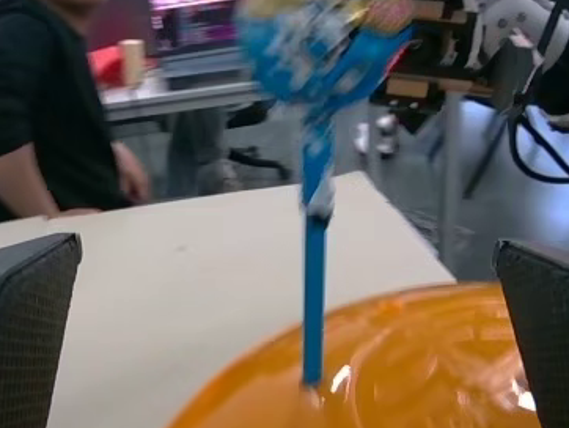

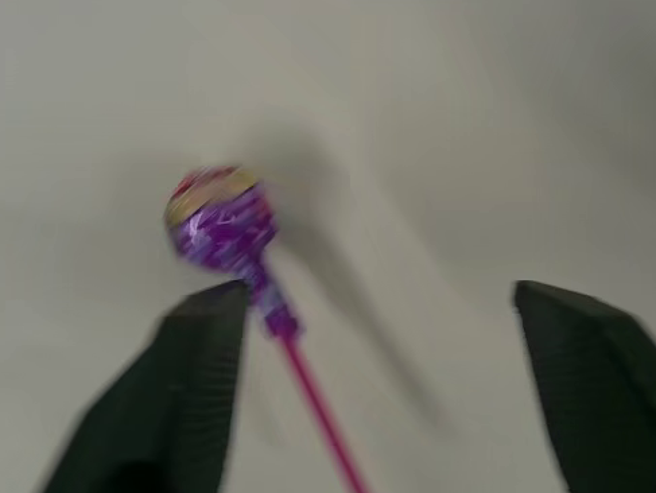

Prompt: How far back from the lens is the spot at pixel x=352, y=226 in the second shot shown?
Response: It's about 14.9 centimeters away.

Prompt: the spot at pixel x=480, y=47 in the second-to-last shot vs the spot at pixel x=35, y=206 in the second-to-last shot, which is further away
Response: The spot at pixel x=35, y=206 in the second-to-last shot, I'd say.

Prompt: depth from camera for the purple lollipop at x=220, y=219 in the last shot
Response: I'd say 13.0 centimeters.

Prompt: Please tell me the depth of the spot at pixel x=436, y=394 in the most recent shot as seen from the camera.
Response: Its depth is about 14.2 centimeters.

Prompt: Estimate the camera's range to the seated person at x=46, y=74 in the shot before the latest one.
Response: About 97.0 centimeters.

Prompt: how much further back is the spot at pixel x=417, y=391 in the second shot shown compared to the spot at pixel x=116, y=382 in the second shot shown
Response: About 7.1 centimeters.

